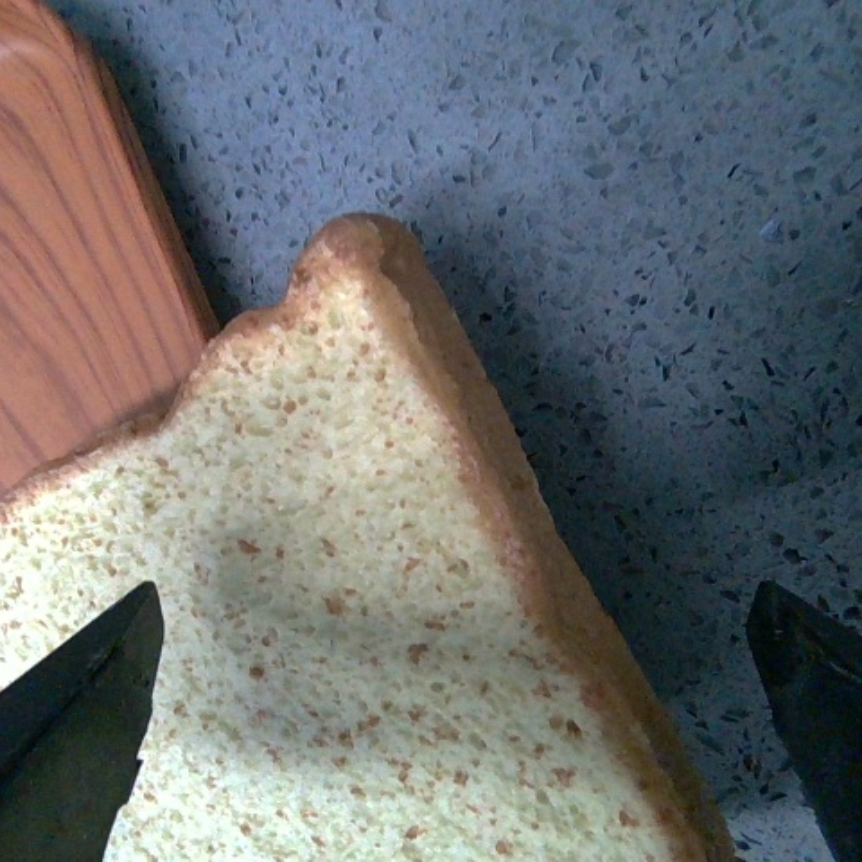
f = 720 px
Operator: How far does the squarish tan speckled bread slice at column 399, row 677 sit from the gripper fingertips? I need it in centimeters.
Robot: 1.3 centimeters
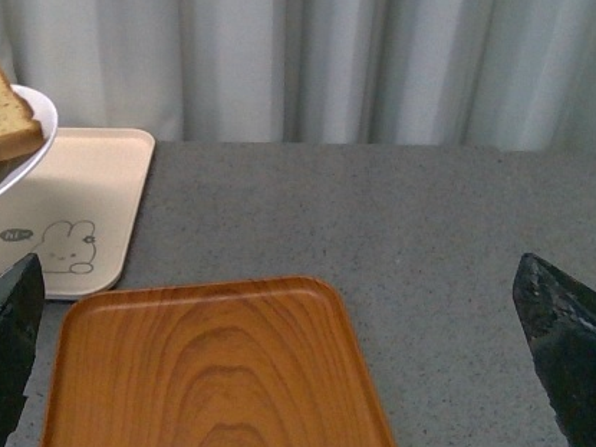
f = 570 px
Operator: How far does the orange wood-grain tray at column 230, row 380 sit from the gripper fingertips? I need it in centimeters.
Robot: 33.3 centimeters
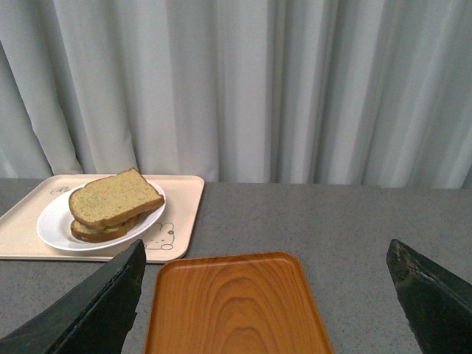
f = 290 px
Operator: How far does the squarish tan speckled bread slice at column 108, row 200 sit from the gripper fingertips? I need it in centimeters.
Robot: 44.8 centimeters
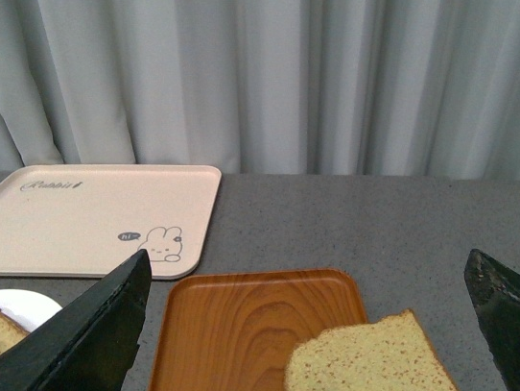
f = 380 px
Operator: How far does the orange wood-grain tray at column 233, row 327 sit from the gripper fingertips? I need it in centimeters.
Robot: 34.2 centimeters
